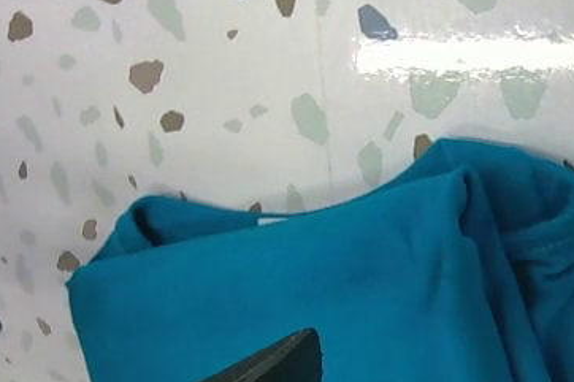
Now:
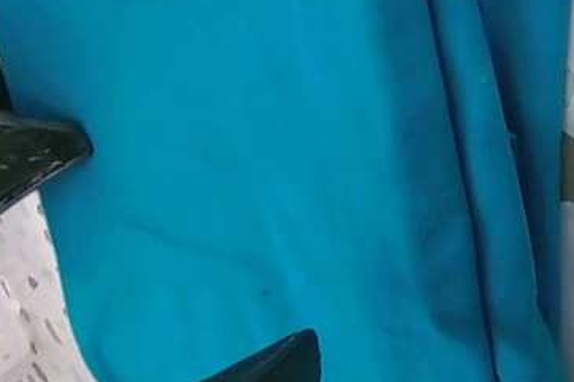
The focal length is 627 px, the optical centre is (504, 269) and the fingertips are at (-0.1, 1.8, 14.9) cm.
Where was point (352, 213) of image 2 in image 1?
out of view
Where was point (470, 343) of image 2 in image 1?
out of view
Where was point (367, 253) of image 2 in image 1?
out of view
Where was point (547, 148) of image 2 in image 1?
out of view
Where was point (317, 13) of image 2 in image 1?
[420, 358]
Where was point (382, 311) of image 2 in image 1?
out of view
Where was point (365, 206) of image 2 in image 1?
out of view
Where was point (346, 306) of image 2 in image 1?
out of view
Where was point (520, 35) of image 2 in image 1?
[566, 356]
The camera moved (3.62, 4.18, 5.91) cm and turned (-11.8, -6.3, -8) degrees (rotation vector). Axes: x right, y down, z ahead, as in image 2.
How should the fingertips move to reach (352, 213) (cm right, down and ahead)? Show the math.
Match in image 1: out of view, so can't triangulate
Depth ≈ 15.6 cm
Right of the camera = (x - centre x) · depth / focal length = (352 - 504) · 15.6 / 627 = -3.8 cm
Down from the camera = (y - centre y) · depth / focal length = (213 - 269) · 15.6 / 627 = -1.4 cm
Offset = (right, down, depth) - fingertips = (-3.8, -1.4, 15.6) - (-0.1, 1.8, 14.9) = (-3.7, -3.2, 0.7) cm
Would the fingertips close on that exact spot? no
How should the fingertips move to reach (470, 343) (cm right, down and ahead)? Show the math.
Match in image 1: out of view, so can't triangulate
Depth ≈ 15.3 cm
Right of the camera = (x - centre x) · depth / focal length = (470 - 504) · 15.3 / 627 = -0.8 cm
Down from the camera = (y - centre y) · depth / focal length = (343 - 269) · 15.3 / 627 = 1.8 cm
Offset = (right, down, depth) - fingertips = (-0.8, 1.8, 15.3) - (-0.1, 1.8, 14.9) = (-0.7, 0.0, 0.4) cm
Would the fingertips close on that exact spot? yes
